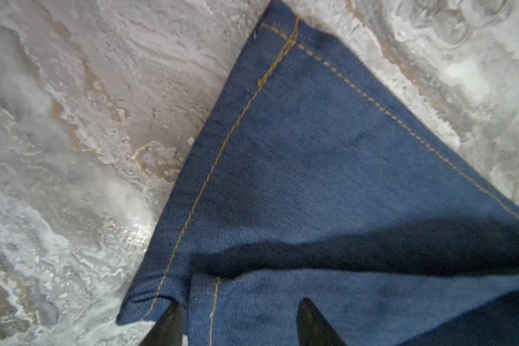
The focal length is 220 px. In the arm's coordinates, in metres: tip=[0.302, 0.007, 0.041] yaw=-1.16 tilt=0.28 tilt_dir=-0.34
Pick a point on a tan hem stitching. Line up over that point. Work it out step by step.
Tan hem stitching: pixel (275, 29)
Going straight down, the gripper lands at: (227, 269)
Gap right in the picture: about 0.023 m
Gap up in the picture: about 0.113 m
Picture right, in the arm's axes = (cos(yaw), sin(yaw)) = (cos(-1.16), sin(-1.16)) = (0.399, -0.917)
Picture up, in the arm's axes = (-sin(yaw), cos(yaw)) = (0.917, 0.399)
Move = gap right * picture right + gap up * picture up = 0.023 * (0.399, -0.917) + 0.113 * (0.917, 0.399) = (0.113, 0.024) m
New position = tip + move = (0.302, 0.007) + (0.113, 0.024) = (0.415, 0.031) m
Length of the move = sqrt(0.113^2 + 0.024^2) = 0.116 m
Lined up before moving (within 0.02 m)? 0.116 >= 0.02, so no
